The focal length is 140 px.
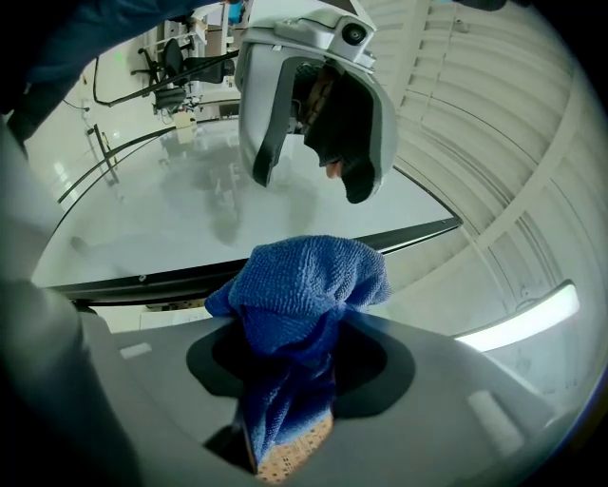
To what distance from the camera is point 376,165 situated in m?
0.079

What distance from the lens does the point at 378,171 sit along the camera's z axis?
7.9 cm
